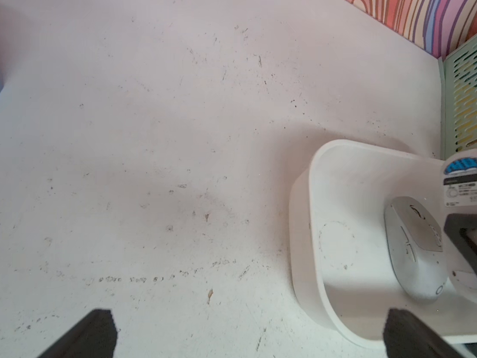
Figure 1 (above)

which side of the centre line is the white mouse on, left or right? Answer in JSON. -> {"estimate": "right"}
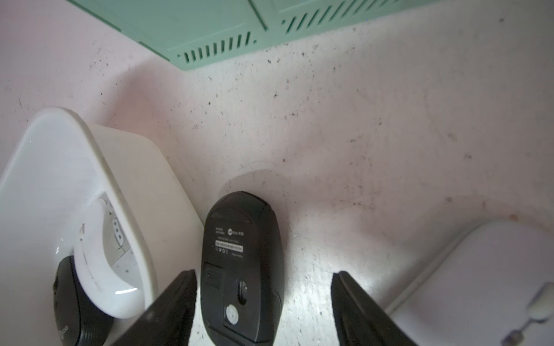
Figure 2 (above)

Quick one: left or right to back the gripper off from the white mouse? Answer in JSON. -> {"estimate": "right"}
